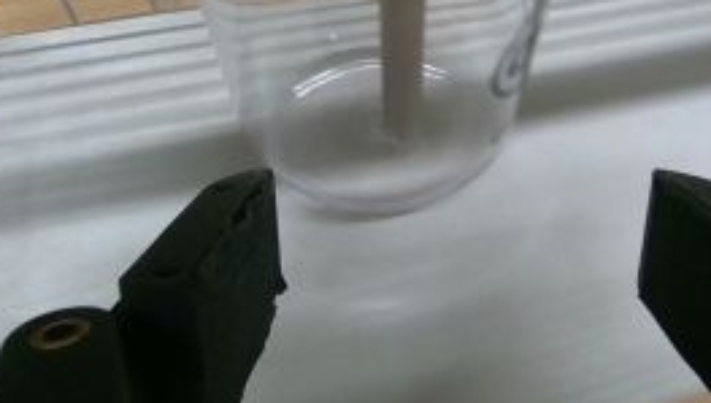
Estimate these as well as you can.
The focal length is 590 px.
[request] What's the range from the camera to the spot at pixel [609, 323]?
[reply] 13cm
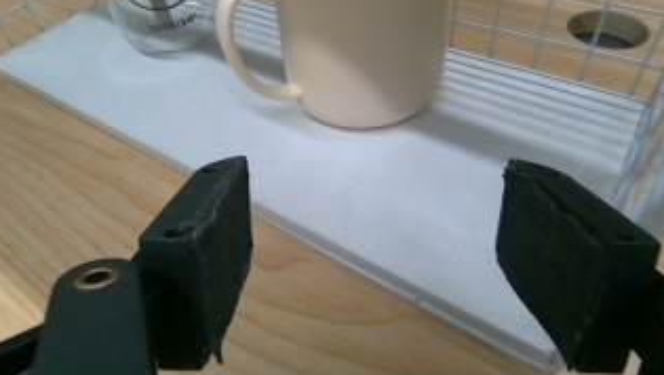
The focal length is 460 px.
[request] What's the range from the camera to the mug at [357, 20]?
[reply] 19cm
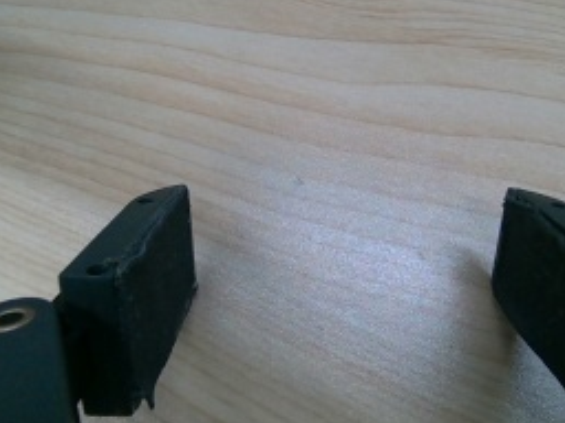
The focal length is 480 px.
[request] What's the range from the camera to the spot at pixel [347, 131]?
[reply] 12cm
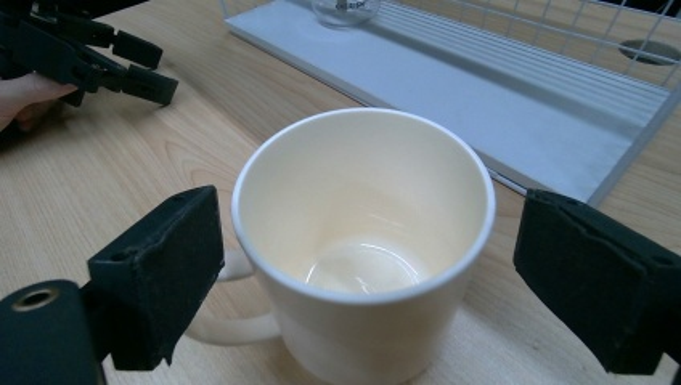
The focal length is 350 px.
[request] What's the range from the camera to the mug at [365, 241]?
[reply] 19cm
